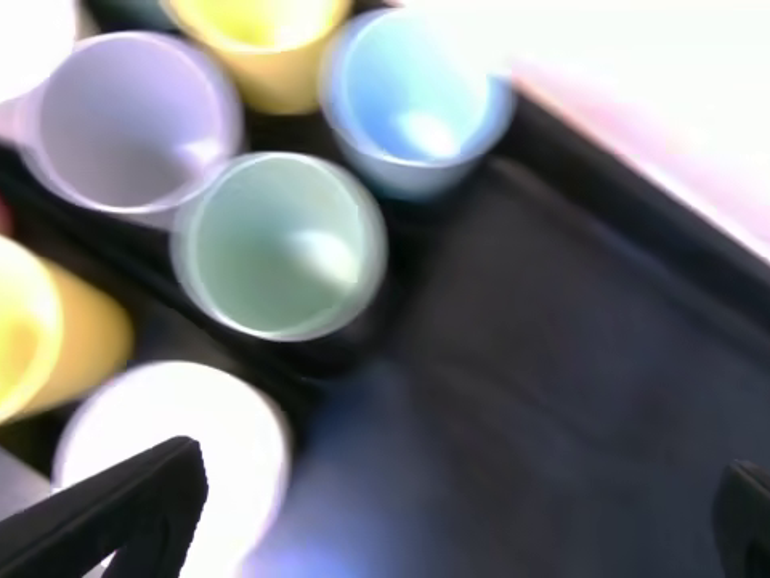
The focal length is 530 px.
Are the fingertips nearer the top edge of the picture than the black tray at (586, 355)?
No.

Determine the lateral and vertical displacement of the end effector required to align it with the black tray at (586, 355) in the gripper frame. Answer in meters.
It's 0.072 m right and 0.102 m down.

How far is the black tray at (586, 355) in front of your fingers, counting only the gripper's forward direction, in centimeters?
Around 18.7 cm to go.

